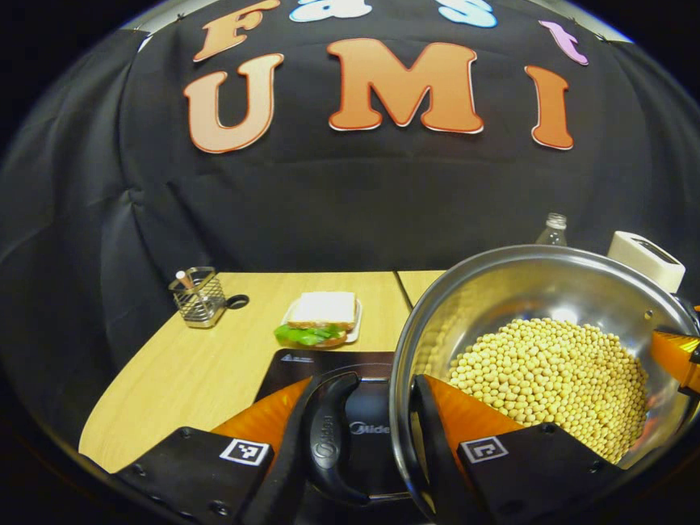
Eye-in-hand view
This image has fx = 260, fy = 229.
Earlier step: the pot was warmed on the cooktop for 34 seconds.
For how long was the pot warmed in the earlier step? It was warmed for 34 seconds.
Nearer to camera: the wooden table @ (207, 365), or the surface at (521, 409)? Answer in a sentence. Out of the wooden table @ (207, 365) and the surface at (521, 409), closest to the camera is the surface at (521, 409).
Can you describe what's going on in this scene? A gripper is holding the black handle of a shiny metal pot filled with round, pale yellow beans, above a black cooktop. Behind it, a light wooden table holds a sandwich on a plate and a small metal mesh holder. A black curtain with colourful letters hangs at the back.
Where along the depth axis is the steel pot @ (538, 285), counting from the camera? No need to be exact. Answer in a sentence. The distance from the camera to the steel pot @ (538, 285) is 19 cm.
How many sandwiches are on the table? Just one.
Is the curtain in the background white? No, it's black.
